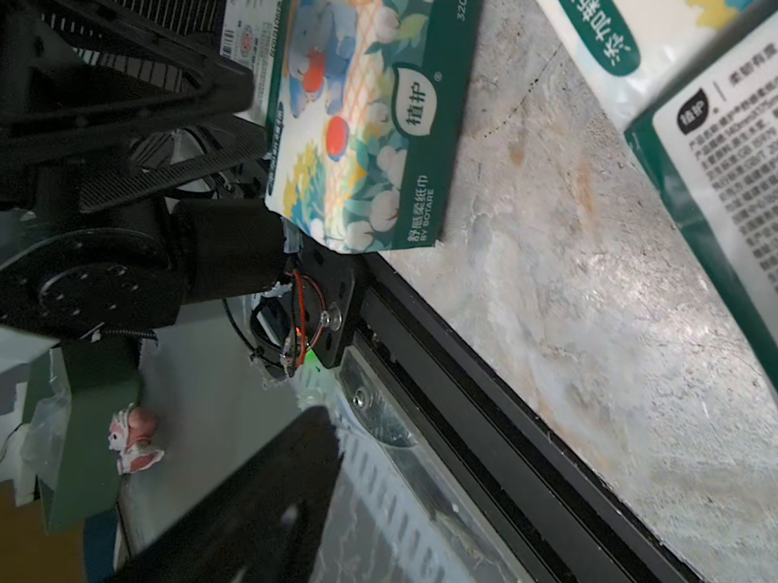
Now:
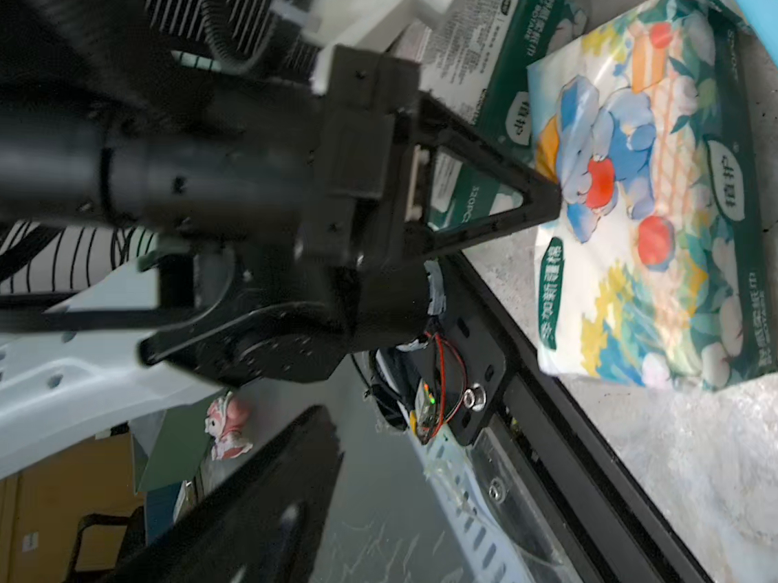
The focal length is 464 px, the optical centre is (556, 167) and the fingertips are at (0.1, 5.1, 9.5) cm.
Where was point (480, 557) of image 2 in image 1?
[357, 467]
